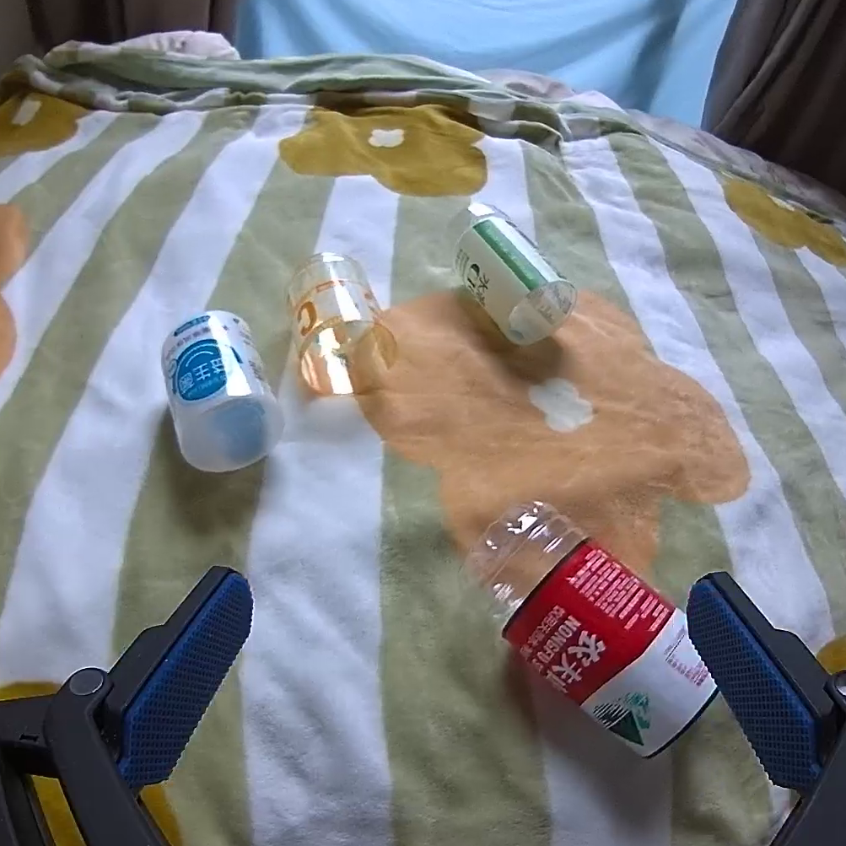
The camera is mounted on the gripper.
how wide would u say the green-label cup at (514,273) is
(in cm) Just the number.
Answer:
5.9
what is distance between the blue-label cup at (219,391) and the orange-print cup at (337,328)
(in cm) Just the number.
Answer:
8.1
Longest visible extent of the green-label cup at (514,273)? (in cm) Just the number.
Answer:
10.5
Roughly how far is the flowered blanket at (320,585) from the red-label cup at (599,644) in the actual scene? (in cm) Just the number.
Answer:
13.3
